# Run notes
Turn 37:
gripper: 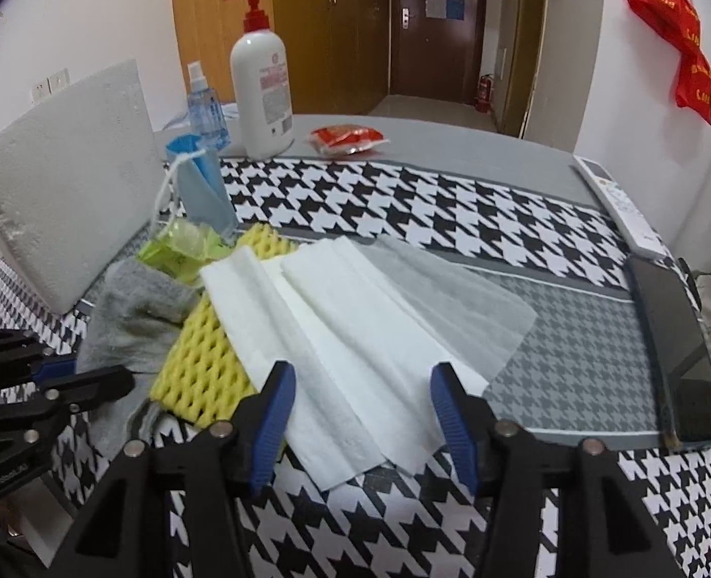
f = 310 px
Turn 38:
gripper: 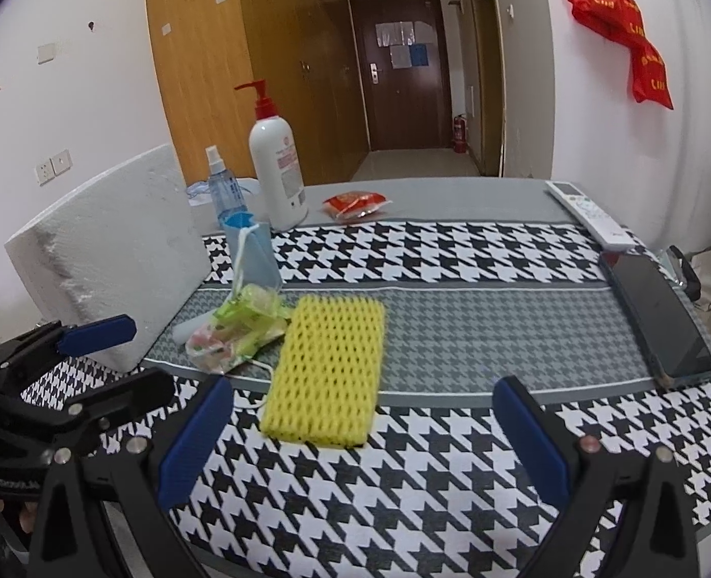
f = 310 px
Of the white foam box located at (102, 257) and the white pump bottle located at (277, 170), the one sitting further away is the white pump bottle.
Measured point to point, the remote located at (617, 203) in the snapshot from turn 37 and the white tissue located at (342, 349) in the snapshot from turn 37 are 31.3 centimeters apart.
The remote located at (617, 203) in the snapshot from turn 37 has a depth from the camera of 23.0 centimeters.
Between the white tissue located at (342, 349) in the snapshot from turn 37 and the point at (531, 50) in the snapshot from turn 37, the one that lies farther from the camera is the point at (531, 50) in the snapshot from turn 37.
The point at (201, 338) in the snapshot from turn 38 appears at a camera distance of 20.3 centimeters.
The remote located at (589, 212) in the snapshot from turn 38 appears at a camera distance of 29.6 centimeters.
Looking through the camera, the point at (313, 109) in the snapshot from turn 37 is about 157.3 centimeters away.
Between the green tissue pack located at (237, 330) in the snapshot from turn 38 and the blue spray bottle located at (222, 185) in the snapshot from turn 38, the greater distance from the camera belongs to the blue spray bottle.
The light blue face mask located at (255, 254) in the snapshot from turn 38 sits 25.1 centimeters from the camera.
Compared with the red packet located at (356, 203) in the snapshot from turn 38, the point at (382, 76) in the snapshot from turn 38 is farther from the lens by 267.6 centimeters.
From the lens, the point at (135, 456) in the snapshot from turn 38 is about 5.8 centimeters away.
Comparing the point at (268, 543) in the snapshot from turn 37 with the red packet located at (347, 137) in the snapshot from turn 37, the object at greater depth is the red packet located at (347, 137) in the snapshot from turn 37.
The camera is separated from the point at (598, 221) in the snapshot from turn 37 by 23.6 centimeters.
